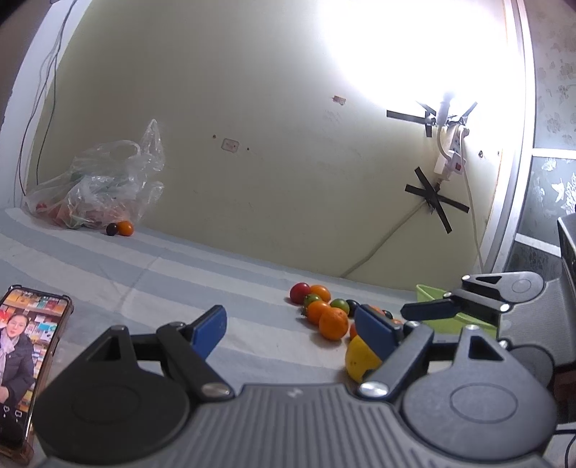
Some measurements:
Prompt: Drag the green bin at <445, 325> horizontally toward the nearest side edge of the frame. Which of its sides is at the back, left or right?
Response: left

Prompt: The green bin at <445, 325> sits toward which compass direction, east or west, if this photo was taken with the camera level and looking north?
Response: east

